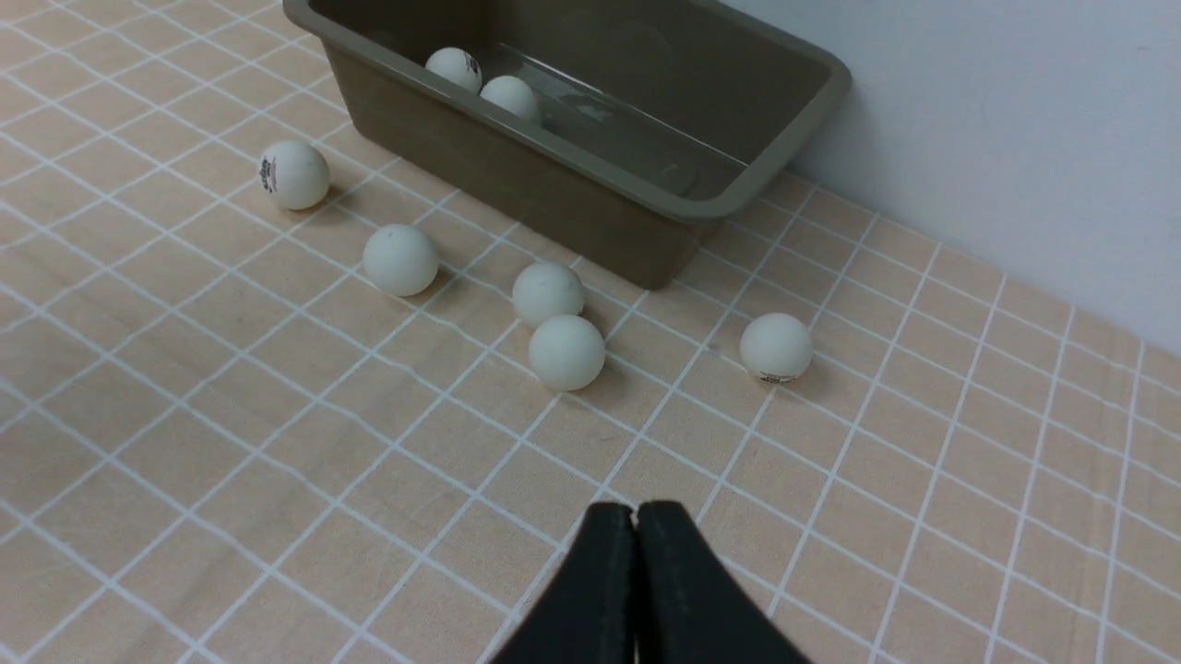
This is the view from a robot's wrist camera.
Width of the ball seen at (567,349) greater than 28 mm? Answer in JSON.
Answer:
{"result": true}
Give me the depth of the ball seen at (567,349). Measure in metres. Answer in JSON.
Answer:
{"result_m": 0.422}
